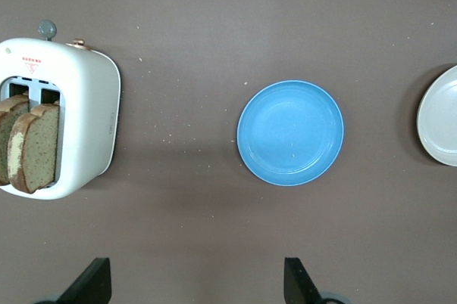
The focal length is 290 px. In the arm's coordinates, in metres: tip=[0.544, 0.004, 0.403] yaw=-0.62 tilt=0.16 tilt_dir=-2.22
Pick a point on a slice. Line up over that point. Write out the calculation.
Slice: at (33, 140)
Going straight down, the gripper lands at: (212, 132)
Gap right in the image ≈ -0.209 m
Gap up in the image ≈ 0.035 m, ignoring height (the point only appears below the landing spot because of the viewpoint)
Image right, in the arm's axes = (cos(yaw), sin(yaw)) = (cos(-0.62), sin(-0.62)) = (0.814, -0.581)
Image up, in the arm's axes = (-sin(yaw), cos(yaw)) = (0.581, 0.814)
Move = gap right · image right + gap up · image up = -0.209 · (0.814, -0.581) + 0.035 · (0.581, 0.814) = (-0.150, 0.150) m
Target = tip + move = (0.544, 0.004) + (-0.150, 0.150) = (0.394, 0.154) m
Length of the move = √((-0.150)² + 0.150²) = 0.212 m
Lined up before moving (within 0.02 m)? 0.212 ≥ 0.02, so no
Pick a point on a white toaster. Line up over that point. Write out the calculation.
White toaster: at (70, 73)
Going straight down, the gripper lands at: (212, 132)
Gap right in the image ≈ -0.179 m
Gap up in the image ≈ 0.112 m
Image right, in the arm's axes = (cos(yaw), sin(yaw)) = (cos(-0.62), sin(-0.62)) = (0.814, -0.581)
Image up, in the arm's axes = (-sin(yaw), cos(yaw)) = (0.581, 0.814)
Move = gap right · image right + gap up · image up = -0.179 · (0.814, -0.581) + 0.112 · (0.581, 0.814) = (-0.081, 0.195) m
Target = tip + move = (0.544, 0.004) + (-0.081, 0.195) = (0.463, 0.199) m
Length of the move = √((-0.081)² + 0.195²) = 0.211 m
Lined up before moving (within 0.02 m)? 0.211 ≥ 0.02, so no
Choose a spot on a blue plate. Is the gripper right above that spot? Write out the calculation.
Blue plate: at (291, 126)
Going straight down, the gripper lands at: (212, 132)
Gap right in the image ≈ 0.151 m
Gap up in the image ≈ 0.008 m
Image right, in the arm's axes = (cos(yaw), sin(yaw)) = (cos(-0.62), sin(-0.62)) = (0.814, -0.581)
Image up, in the arm's axes = (-sin(yaw), cos(yaw)) = (0.581, 0.814)
Move = gap right · image right + gap up · image up = 0.151 · (0.814, -0.581) + 0.008 · (0.581, 0.814) = (0.128, -0.081) m
Target = tip + move = (0.544, 0.004) + (0.128, -0.081) = (0.672, -0.077) m
Length of the move = √(0.128² + (-0.081)²) = 0.151 m
Lined up (within 0.02 m)? 0.151 ≥ 0.02, so no
